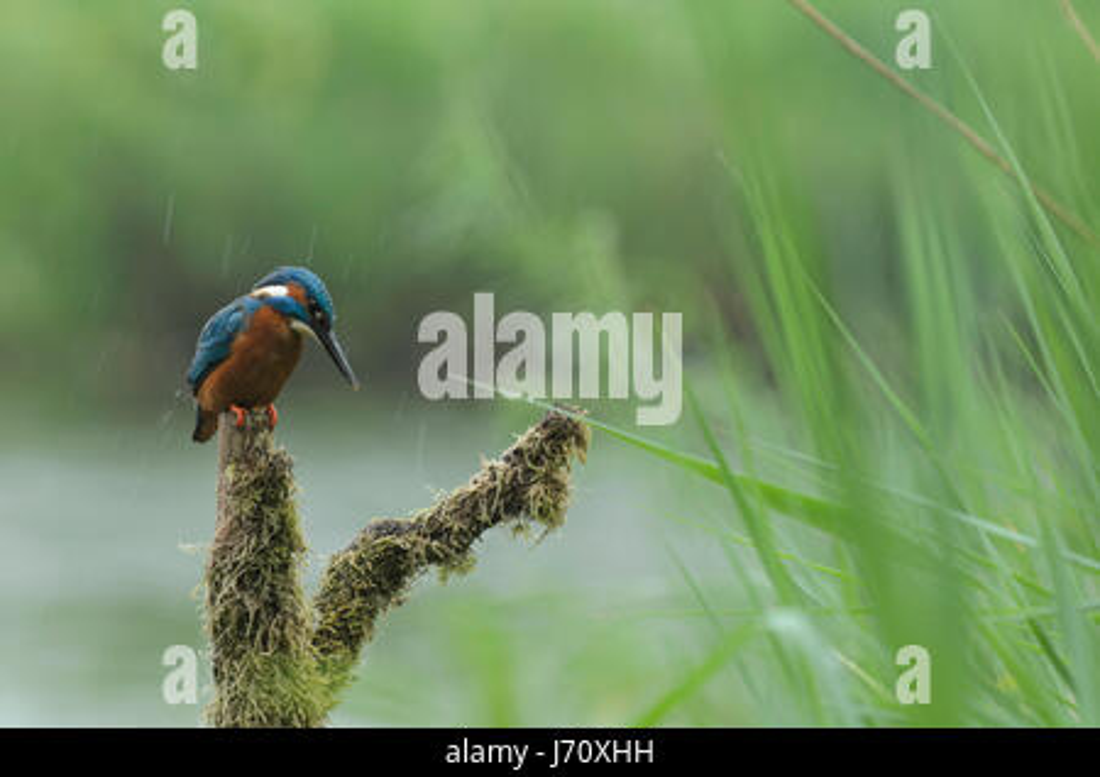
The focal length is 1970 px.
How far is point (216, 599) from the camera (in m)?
0.982
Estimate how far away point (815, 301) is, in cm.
69.0
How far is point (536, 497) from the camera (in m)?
0.986
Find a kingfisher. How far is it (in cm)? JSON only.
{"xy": [260, 345], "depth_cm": 104.7}
